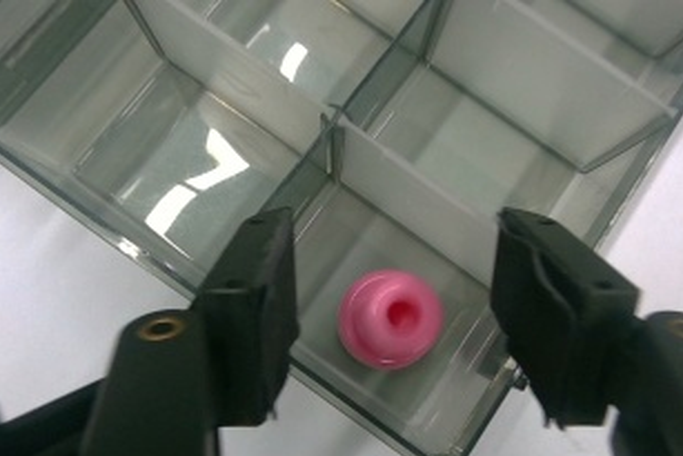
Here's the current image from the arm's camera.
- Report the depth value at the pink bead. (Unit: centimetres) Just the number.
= 12.1
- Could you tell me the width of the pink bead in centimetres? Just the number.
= 2.6
